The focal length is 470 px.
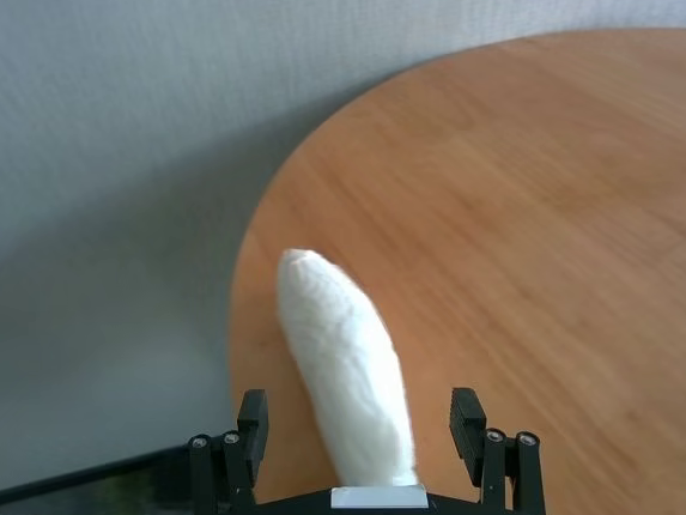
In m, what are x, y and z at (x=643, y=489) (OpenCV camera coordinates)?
(0.127, 0.098, 0.198)

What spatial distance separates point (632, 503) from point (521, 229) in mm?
162

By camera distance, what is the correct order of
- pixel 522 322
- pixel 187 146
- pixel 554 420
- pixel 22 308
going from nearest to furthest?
pixel 554 420 → pixel 522 322 → pixel 187 146 → pixel 22 308

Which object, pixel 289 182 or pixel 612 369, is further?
pixel 289 182

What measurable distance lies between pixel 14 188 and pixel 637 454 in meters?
0.548

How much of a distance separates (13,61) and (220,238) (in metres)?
0.266

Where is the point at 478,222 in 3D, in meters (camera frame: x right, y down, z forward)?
(0.088, -0.023, 0.311)

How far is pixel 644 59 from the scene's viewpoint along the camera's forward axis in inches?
16.89

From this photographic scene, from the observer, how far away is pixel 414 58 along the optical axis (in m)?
0.468

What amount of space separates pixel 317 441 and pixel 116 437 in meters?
0.807

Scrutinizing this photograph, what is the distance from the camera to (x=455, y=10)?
444 mm

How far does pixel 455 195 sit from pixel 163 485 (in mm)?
919

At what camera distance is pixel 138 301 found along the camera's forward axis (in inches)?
24.16

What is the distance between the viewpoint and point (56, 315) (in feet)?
1.962

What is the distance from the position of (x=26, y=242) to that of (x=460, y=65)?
494 mm

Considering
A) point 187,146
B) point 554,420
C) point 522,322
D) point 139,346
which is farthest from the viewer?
point 139,346

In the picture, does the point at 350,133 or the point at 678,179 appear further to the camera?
the point at 350,133

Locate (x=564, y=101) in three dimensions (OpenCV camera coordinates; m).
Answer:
(0.184, -0.130, 0.397)

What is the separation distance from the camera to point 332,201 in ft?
1.105

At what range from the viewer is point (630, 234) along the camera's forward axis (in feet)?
0.963

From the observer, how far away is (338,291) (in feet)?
0.731

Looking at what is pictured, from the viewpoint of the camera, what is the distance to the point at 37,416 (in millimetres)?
751

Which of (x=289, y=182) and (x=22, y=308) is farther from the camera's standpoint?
(x=22, y=308)
